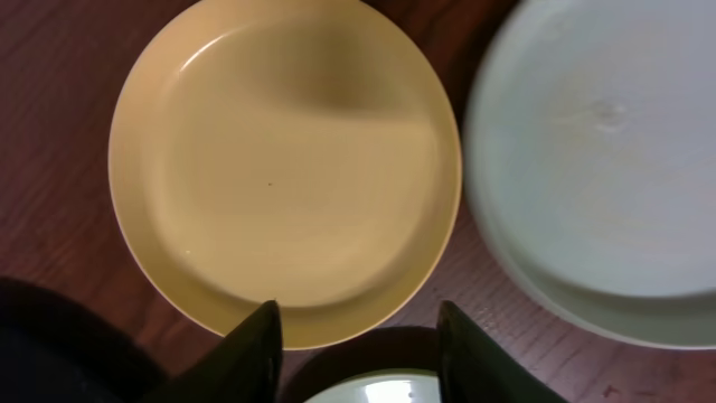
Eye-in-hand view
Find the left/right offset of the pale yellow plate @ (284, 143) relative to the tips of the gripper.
Something like 3.8 centimetres to the left.
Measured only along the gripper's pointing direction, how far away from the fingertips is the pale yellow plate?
Around 11.5 centimetres to go.
